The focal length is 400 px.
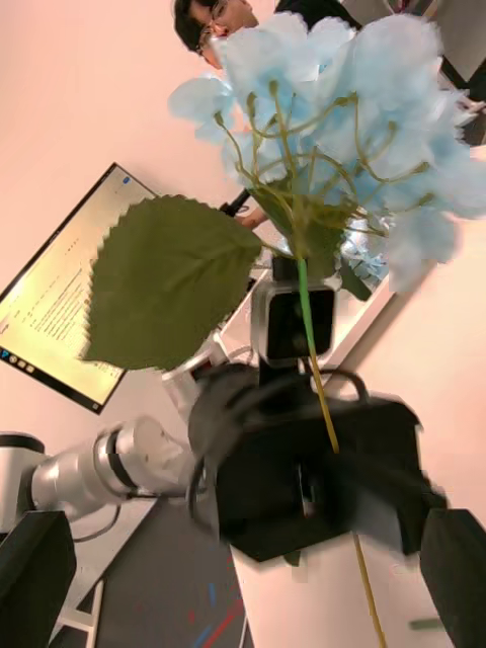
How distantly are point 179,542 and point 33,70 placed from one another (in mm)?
2610

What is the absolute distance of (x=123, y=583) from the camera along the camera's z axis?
2.52 metres

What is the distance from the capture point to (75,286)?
190.8cm

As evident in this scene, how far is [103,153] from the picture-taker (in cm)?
212.6

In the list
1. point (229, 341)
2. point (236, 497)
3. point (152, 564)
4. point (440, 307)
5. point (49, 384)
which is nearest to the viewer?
point (236, 497)

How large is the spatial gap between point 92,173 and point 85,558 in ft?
8.16

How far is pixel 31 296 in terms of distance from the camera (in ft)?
5.95

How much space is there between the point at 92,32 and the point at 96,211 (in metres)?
0.90

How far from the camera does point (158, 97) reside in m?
2.14

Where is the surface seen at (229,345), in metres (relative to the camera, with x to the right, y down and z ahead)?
(-0.017, 0.040, 0.790)

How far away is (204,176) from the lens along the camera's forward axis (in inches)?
90.70

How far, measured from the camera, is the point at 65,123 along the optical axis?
204.1 centimetres

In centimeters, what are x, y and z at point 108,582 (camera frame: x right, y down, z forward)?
(-88.7, 177.0, 270.6)

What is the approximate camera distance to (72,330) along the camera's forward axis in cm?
186.3

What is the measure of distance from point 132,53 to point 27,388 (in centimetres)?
189.2

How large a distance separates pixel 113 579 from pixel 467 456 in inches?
118.23

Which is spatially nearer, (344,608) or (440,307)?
(344,608)

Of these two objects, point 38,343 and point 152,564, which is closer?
point 38,343

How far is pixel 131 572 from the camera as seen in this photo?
252.0 cm

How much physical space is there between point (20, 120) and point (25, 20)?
0.46 meters

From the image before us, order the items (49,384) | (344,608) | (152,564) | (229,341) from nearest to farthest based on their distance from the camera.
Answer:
(344,608)
(229,341)
(49,384)
(152,564)

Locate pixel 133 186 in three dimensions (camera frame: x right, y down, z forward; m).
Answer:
(-0.559, -0.741, 2.119)

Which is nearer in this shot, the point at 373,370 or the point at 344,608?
the point at 344,608
